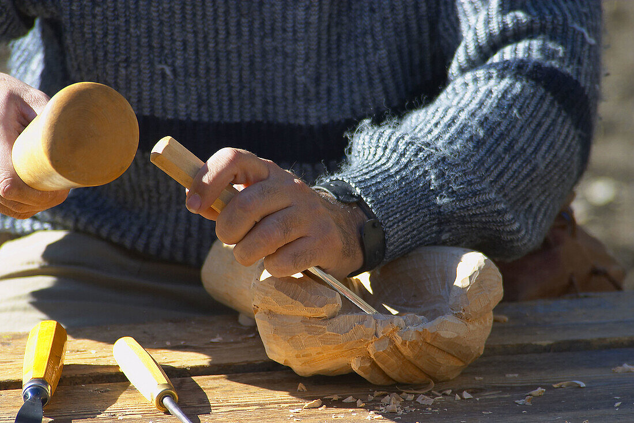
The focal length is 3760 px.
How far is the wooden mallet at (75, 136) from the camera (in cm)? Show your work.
Edge pixels: (13, 143), (138, 143)
Physical size ~ 9.2 cm
Size in the image = 138 - 13 = 125 px
Depth = focal length * physical size / size in the image = 3760 * 9.2 / 125 = 276.7 cm
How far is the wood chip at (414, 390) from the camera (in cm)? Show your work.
Edge pixels: (396, 389), (434, 384)
Physical size ~ 2.9 cm
Size in the image = sqrt((434 - 396)**2 + (389 - 384)**2) = 38 px
Depth = focal length * physical size / size in the image = 3760 * 2.9 / 38 = 286.9 cm
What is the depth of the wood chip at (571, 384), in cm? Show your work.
Edge pixels: (552, 385), (585, 384)
Physical size ~ 2.5 cm
Size in the image = sqrt((585 - 552)**2 + (385 - 384)**2) = 33 px
Depth = focal length * physical size / size in the image = 3760 * 2.5 / 33 = 284.8 cm
